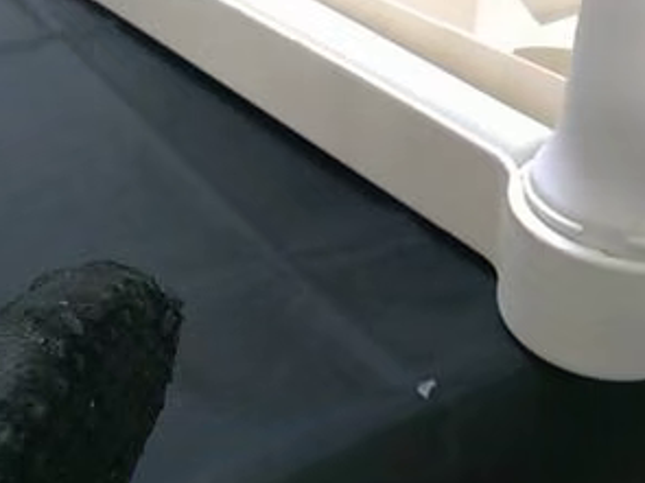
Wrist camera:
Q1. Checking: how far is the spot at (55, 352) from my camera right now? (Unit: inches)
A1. 3.1 in

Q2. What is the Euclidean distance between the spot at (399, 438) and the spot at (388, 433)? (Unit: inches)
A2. 0.1 in

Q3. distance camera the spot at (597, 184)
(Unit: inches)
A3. 8.0 in

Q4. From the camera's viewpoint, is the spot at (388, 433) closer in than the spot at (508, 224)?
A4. yep

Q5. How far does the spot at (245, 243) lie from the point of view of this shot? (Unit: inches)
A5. 10.0 in

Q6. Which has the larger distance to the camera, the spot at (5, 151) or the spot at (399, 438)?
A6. the spot at (5, 151)

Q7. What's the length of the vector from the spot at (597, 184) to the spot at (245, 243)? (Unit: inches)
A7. 4.0 in

